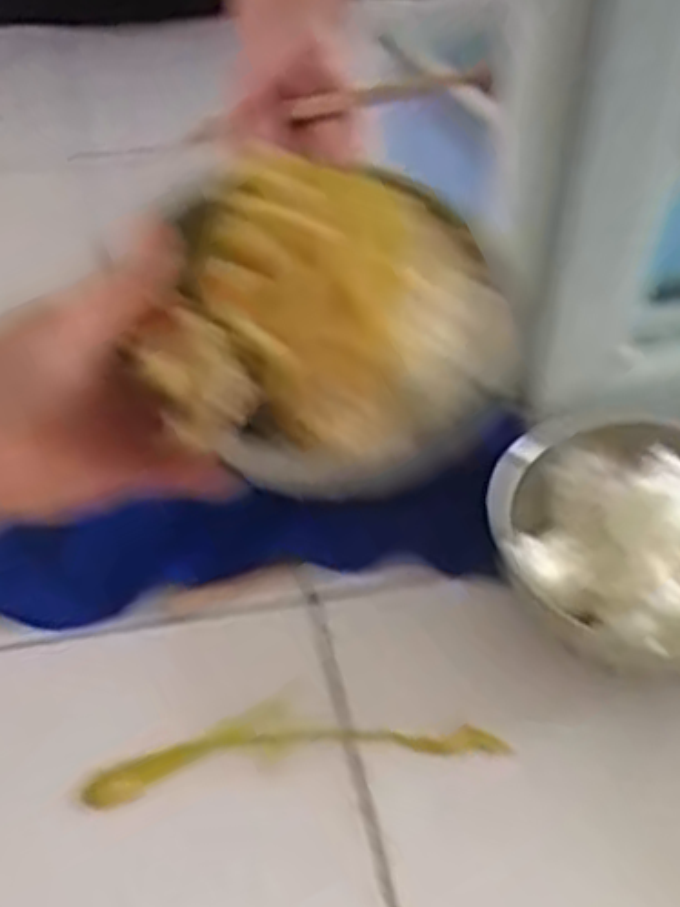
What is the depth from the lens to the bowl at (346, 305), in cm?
44.9
